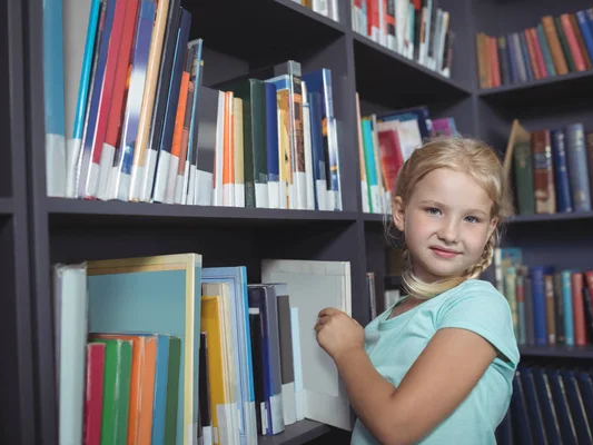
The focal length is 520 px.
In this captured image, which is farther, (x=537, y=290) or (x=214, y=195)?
(x=537, y=290)

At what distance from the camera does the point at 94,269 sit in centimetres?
102

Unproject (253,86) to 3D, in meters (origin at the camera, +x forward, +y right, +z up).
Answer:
(1.12, -0.09, 0.29)

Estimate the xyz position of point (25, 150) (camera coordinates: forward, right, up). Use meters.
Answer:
(0.71, -0.37, 0.10)

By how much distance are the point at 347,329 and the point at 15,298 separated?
2.20 feet

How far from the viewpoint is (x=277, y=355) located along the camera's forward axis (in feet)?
3.79

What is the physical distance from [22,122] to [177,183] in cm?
29

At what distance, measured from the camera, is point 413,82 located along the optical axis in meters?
1.80

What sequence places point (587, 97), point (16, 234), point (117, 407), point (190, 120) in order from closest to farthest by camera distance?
point (16, 234) < point (117, 407) < point (190, 120) < point (587, 97)

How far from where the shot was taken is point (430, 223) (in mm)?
1078

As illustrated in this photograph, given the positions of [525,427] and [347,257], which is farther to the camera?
[525,427]

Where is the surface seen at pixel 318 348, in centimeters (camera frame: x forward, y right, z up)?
(123, 5, -30)

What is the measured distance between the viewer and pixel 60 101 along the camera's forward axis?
2.50 ft

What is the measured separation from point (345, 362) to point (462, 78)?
1.41m

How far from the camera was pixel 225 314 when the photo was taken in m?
1.03

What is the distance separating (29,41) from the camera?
0.71 metres

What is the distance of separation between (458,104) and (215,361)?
4.78ft

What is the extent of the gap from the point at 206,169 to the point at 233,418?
0.50m

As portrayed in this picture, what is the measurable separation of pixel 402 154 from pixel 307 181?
20.7 inches

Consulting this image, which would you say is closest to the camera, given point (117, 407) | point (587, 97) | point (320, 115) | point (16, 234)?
point (16, 234)

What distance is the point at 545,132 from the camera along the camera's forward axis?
1886 mm

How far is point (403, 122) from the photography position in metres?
1.68
